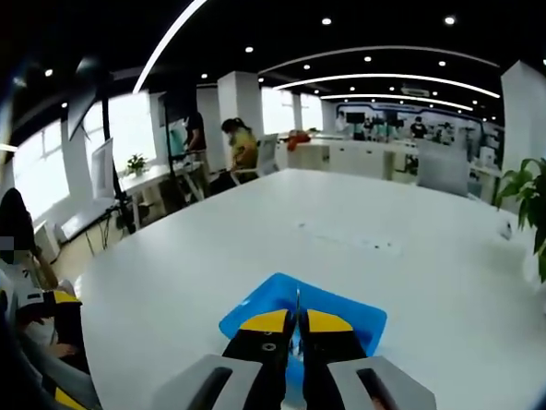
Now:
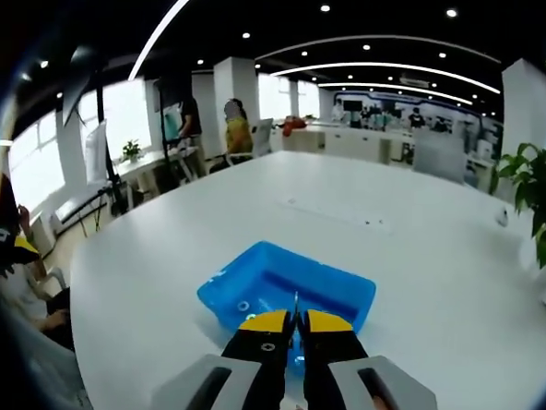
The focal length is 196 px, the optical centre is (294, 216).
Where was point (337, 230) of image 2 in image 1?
[347, 255]
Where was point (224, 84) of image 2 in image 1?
[228, 98]
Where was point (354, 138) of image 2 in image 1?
[358, 152]
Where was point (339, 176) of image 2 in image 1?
[347, 196]
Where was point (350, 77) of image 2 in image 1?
[352, 88]
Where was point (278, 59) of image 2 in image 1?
[280, 73]
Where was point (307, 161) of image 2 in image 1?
[314, 179]
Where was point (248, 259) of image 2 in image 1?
[264, 290]
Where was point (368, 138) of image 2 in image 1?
[372, 152]
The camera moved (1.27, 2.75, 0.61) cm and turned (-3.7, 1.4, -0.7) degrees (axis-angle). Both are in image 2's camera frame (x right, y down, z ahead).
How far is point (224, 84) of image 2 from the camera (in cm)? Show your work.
Same point in image 1: (228, 98)
Lens distortion: too large to triangulate
Estimated depth ~ 321.0 cm
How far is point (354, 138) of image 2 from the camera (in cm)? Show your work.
Same point in image 1: (358, 152)
Lens distortion: too large to triangulate
Estimated depth ~ 231.7 cm
